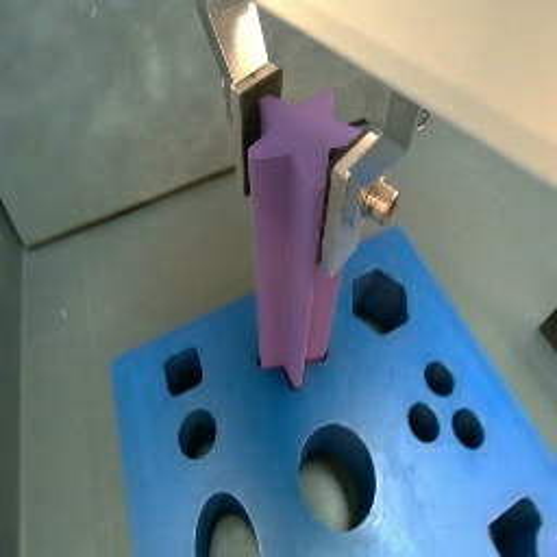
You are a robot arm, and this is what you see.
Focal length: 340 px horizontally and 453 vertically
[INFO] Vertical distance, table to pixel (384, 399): 2.0 in
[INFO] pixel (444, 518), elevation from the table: 2.0 in
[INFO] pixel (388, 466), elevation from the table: 2.0 in
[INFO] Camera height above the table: 9.7 in
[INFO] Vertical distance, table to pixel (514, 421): 2.0 in
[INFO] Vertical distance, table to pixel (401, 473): 2.0 in
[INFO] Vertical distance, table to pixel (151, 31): 3.8 in
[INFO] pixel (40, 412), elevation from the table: 0.0 in
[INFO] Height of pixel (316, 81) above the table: 1.6 in
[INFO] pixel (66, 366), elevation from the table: 0.0 in
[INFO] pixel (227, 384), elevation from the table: 1.9 in
